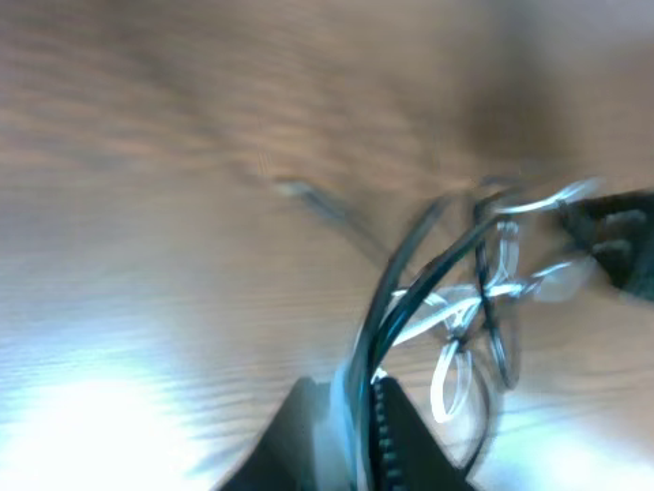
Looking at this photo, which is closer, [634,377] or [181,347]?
[181,347]

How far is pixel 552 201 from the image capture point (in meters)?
0.503

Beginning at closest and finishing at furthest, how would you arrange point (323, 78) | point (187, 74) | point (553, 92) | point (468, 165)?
point (187, 74), point (323, 78), point (468, 165), point (553, 92)

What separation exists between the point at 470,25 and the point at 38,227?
0.399 metres

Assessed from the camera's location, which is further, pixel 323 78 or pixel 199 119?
pixel 323 78

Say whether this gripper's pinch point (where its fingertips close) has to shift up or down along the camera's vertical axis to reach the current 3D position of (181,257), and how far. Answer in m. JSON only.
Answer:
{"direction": "up", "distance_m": 0.026}

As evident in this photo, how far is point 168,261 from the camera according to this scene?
290mm

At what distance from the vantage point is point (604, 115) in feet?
1.813

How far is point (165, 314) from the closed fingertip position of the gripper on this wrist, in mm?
223

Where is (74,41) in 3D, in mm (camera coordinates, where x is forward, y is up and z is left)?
(257, 116, 144)

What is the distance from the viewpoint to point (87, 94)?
262 mm

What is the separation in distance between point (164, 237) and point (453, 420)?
1.075 ft

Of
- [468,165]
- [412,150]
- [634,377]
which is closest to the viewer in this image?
[412,150]

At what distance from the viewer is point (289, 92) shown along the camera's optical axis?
1.073 feet

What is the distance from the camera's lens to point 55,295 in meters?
0.259

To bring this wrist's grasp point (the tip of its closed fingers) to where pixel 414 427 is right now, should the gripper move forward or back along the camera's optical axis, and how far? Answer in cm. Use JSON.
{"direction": "back", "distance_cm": 2.6}

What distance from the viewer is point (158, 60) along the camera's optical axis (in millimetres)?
280

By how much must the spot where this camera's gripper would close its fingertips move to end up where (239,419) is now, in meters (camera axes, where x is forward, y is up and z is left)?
(0.225, -0.091, 0.066)

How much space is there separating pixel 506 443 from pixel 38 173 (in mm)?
502

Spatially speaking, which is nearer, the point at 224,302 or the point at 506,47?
the point at 224,302

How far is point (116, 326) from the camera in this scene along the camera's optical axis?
0.905 ft

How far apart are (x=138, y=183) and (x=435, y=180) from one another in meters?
0.252

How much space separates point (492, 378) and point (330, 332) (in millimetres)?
217

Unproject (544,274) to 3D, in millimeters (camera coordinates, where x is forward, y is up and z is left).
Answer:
(498, -34, -251)

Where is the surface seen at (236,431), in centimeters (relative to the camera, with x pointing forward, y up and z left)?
(32.0, -13.4, 6.5)

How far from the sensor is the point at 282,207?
328 millimetres

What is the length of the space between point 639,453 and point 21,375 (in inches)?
31.93
